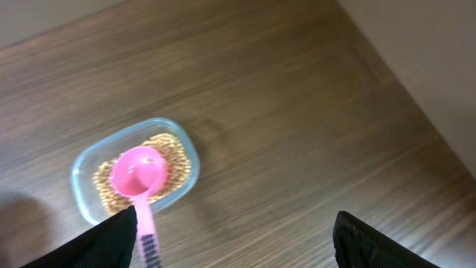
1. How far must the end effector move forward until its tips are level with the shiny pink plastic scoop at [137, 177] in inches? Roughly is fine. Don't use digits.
eight inches
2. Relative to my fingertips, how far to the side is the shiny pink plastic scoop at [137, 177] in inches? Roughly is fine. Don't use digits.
six inches left
